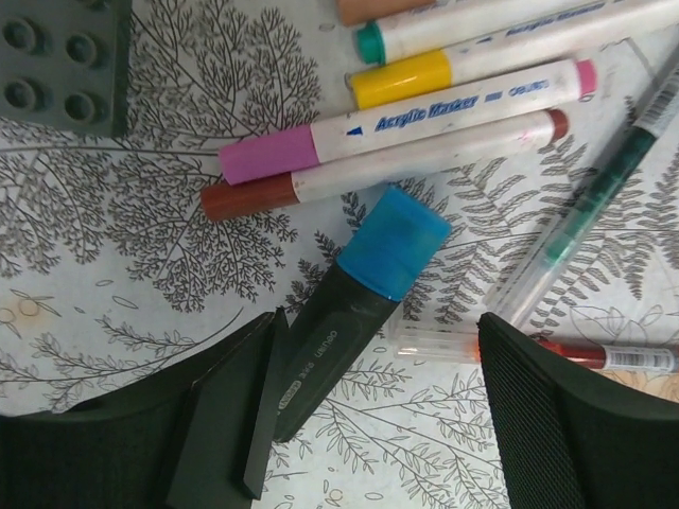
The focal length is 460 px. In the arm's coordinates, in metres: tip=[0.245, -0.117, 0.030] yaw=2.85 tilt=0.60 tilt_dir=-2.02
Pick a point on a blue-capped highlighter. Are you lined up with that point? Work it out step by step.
Blue-capped highlighter: pixel (393, 241)
Where the gripper would land if lowered straight down: (379, 310)
Gap right in the picture ≈ 0.004 m
Gap up in the picture ≈ 0.023 m
Picture right, in the arm's axes = (cos(yaw), sin(yaw)) = (cos(2.85), sin(2.85)) = (-0.958, 0.287)
Picture up, in the arm's axes = (-sin(yaw), cos(yaw)) = (-0.287, -0.958)
Move = gap right × picture right + gap up × picture up = 0.004 × (-0.958, 0.287) + 0.023 × (-0.287, -0.958) = (-0.010, -0.021) m
Target = tip + move = (0.245, -0.117) + (-0.010, -0.021) = (0.235, -0.138) m
Length of the move = √((-0.010)² + (-0.021)²) = 0.023 m
Lined up (within 0.02 m)? 0.023 ≥ 0.02, so no
